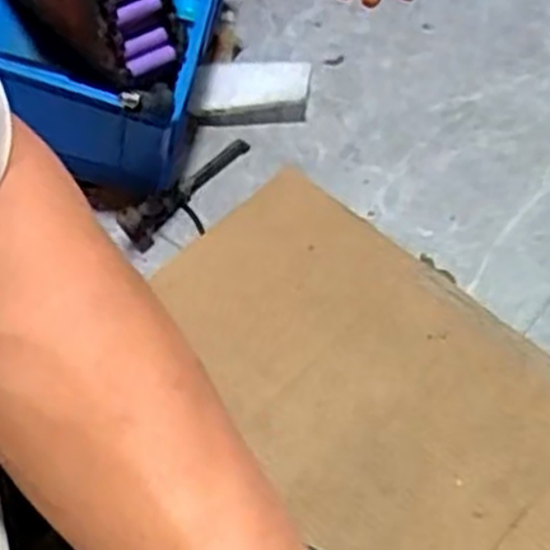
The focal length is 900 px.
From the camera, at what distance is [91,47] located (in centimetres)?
87.3

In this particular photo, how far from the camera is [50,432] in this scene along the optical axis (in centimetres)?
32.2

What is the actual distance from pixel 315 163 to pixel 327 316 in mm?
198

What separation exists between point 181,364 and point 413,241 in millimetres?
598

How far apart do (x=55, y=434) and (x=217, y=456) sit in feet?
0.19

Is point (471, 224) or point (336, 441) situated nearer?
point (336, 441)

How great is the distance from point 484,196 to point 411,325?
0.598ft

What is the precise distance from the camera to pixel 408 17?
1.09 meters

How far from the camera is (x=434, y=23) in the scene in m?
1.07

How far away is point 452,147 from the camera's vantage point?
0.99 metres

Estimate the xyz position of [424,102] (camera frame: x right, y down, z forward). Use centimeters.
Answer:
(17.1, -19.7, 101.2)

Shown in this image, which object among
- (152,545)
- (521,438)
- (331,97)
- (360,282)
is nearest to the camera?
(152,545)

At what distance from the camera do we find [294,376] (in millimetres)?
841

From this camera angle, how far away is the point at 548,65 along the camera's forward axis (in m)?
1.03

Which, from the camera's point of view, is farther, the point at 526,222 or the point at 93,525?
the point at 526,222

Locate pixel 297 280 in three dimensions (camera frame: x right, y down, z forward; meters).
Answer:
(0.022, 0.005, 0.894)

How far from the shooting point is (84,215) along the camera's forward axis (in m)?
0.35

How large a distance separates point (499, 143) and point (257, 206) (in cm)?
28.0

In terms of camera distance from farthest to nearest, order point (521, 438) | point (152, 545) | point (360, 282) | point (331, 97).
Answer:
point (331, 97) > point (360, 282) > point (521, 438) > point (152, 545)

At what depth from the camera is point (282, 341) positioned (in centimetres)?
86.5

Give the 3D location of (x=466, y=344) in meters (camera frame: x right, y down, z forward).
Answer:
(0.178, 0.064, 0.831)

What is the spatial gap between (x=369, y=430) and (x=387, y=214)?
244 mm

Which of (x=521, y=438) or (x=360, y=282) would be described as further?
(x=360, y=282)
